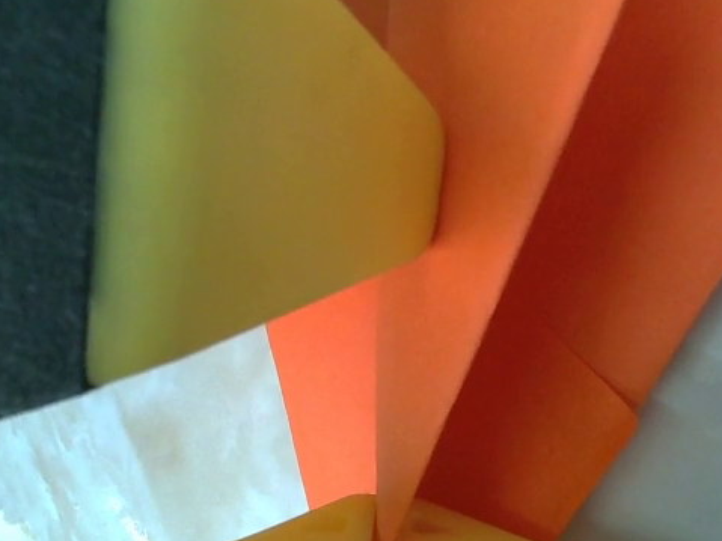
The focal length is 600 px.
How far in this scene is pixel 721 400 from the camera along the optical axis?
0.068 m

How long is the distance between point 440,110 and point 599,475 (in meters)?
0.051

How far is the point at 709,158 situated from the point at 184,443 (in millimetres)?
119

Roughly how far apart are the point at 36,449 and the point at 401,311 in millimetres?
161

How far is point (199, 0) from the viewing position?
0.117 ft

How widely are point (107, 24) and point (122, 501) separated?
15.1 cm

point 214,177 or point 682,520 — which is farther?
point 682,520

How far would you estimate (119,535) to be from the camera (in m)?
0.157

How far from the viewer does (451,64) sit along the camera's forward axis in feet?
0.221

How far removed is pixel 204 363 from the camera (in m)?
0.130

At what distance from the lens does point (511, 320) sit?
0.081m

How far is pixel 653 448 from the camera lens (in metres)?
0.072

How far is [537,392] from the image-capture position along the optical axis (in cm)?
7.8

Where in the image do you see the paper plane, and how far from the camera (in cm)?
(529,187), 5.9 cm

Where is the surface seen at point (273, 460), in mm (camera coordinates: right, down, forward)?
(-17, 38, 117)

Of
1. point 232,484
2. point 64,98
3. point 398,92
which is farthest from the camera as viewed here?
point 232,484

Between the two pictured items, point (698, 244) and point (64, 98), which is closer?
point (64, 98)

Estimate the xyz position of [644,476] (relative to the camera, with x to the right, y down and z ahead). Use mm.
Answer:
(36, 26, 73)
